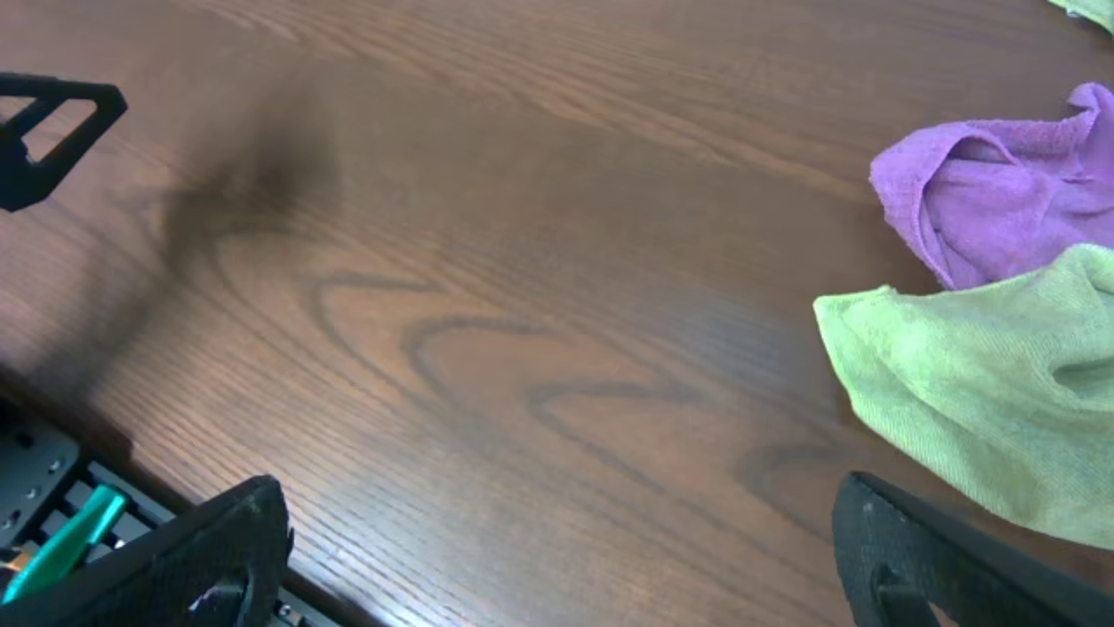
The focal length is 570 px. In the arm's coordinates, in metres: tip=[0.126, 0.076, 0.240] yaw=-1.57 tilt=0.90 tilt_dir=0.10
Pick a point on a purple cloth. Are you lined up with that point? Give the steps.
Purple cloth: at (996, 185)
Where the gripper would land if lowered vertically: (609, 573)
Offset right in the picture ≈ 0.248 m
Offset up in the picture ≈ 0.215 m
Picture right, in the arm's axes = (cos(yaw), sin(yaw)) = (cos(-1.57), sin(-1.57)) = (0.001, -1.000)
Picture up, in the arm's axes = (-sin(yaw), cos(yaw)) = (1.000, 0.001)
Move = offset right * picture right + offset up * picture up = 0.248 * (0.001, -1.000) + 0.215 * (1.000, 0.001) = (0.215, -0.248) m
Goal = tip + move = (0.126, 0.076) + (0.215, -0.248) = (0.341, -0.172) m
Distance to move = sqrt(0.215^2 + (-0.248)^2) = 0.328 m
Lined up (within 0.02 m)? 0.328 >= 0.02, so no
